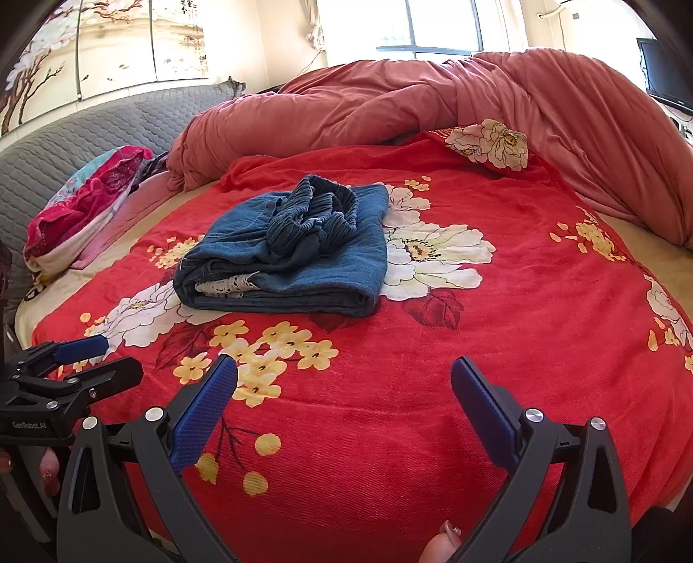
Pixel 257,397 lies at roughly thirteen centimetres from the camera.
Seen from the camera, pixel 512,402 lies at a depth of seven centimetres.
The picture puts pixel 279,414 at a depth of twelve centimetres.
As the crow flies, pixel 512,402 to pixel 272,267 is nineteen centimetres.
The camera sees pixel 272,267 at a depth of twenty-one centimetres.
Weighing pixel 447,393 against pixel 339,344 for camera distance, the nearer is pixel 447,393.
